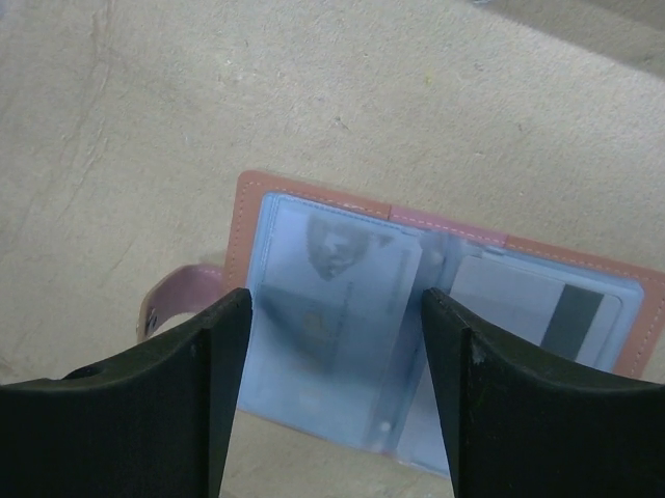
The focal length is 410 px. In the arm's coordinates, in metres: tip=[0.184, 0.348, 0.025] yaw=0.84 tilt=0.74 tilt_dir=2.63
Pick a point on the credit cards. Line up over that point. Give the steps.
Credit cards: at (343, 280)
Spot straight below the gripper: (339, 294)
Offset right in the image ≈ 0.001 m
Offset up in the image ≈ 0.005 m
Image right, in the arm's axes = (cos(yaw), sin(yaw)) = (cos(0.84), sin(0.84)) = (0.667, 0.745)
Image up, in the arm's axes = (-sin(yaw), cos(yaw)) = (-0.745, 0.667)
Move = offset right × image right + offset up × image up = 0.001 × (0.667, 0.745) + 0.005 × (-0.745, 0.667) = (-0.003, 0.004) m
Target = tip + move = (0.184, 0.348) + (-0.003, 0.004) = (0.181, 0.352) m
Length of the move = √((-0.003)² + 0.004²) = 0.005 m
Lined up before moving (within 0.02 m)? 0.005 < 0.02, so yes
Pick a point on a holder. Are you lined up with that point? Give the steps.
Holder: at (442, 254)
Spot straight below the gripper: (339, 294)
Offset right in the image ≈ 0.036 m
Offset up in the image ≈ 0.016 m
Image right, in the arm's axes = (cos(yaw), sin(yaw)) = (cos(0.84), sin(0.84)) = (0.667, 0.745)
Image up, in the arm's axes = (-sin(yaw), cos(yaw)) = (-0.745, 0.667)
Move = offset right × image right + offset up × image up = 0.036 × (0.667, 0.745) + 0.016 × (-0.745, 0.667) = (0.012, 0.037) m
Target = tip + move = (0.184, 0.348) + (0.012, 0.037) = (0.196, 0.385) m
Length of the move = √(0.012² + 0.037²) = 0.039 m
Lined up (within 0.02 m)? 0.039 ≥ 0.02, so no
